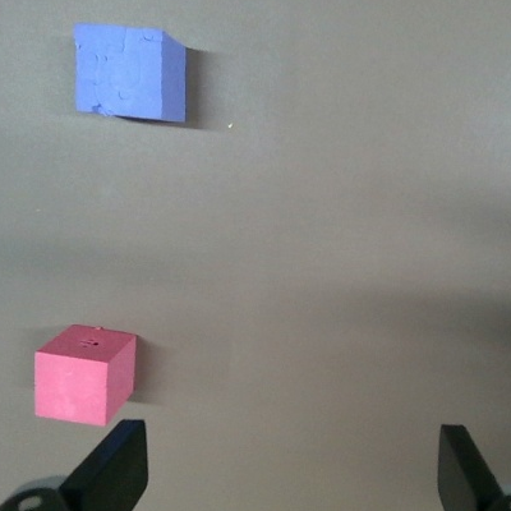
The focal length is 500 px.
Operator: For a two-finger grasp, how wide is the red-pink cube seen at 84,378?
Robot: 8.5 centimetres
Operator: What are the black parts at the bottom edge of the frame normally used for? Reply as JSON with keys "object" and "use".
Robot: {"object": "gripper fingers", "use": "grasping and holding objects"}
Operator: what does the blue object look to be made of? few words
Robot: Possibly painted wood or foam
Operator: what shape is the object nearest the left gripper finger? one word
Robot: Cube
